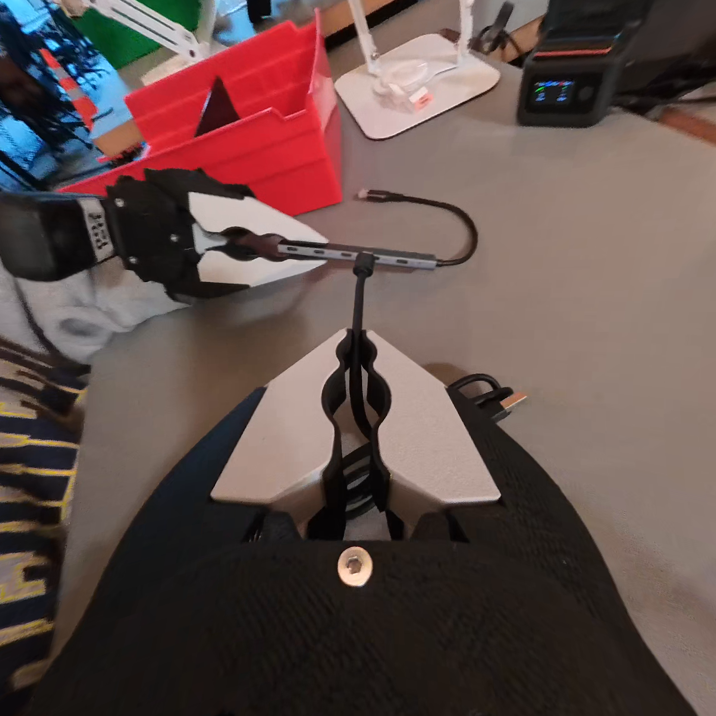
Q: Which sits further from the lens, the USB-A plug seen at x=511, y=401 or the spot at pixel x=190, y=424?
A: the spot at pixel x=190, y=424
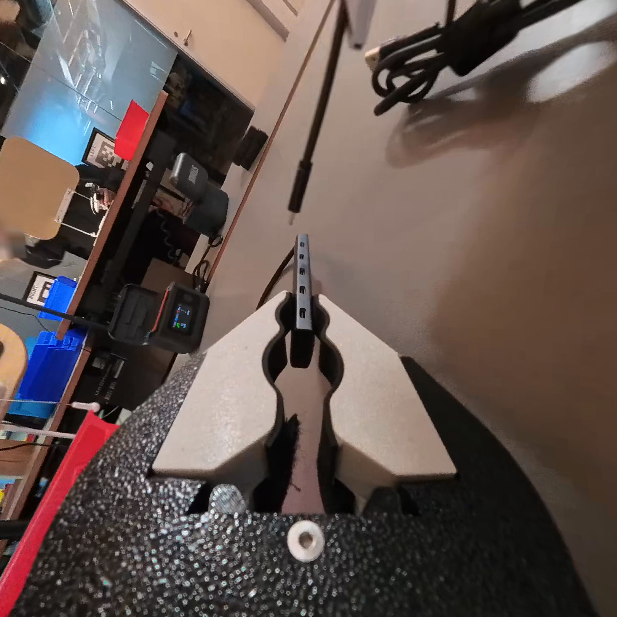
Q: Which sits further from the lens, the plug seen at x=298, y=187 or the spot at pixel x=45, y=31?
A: the spot at pixel x=45, y=31
